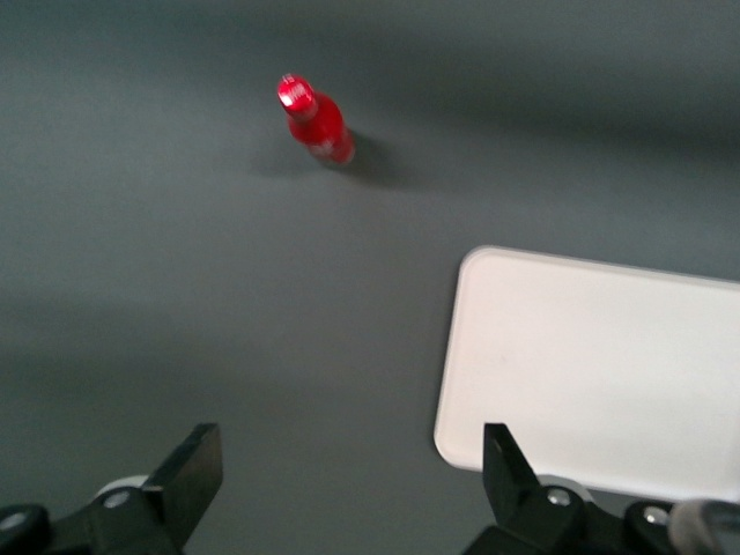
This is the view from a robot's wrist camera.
I need to point straight at the bottle at [317, 126]. How much left/right, how much up/down?
Answer: 4 cm left; 16 cm up
Forward gap along the approach axis between gripper tips and the bottle at [317, 126]?
Answer: 26 cm
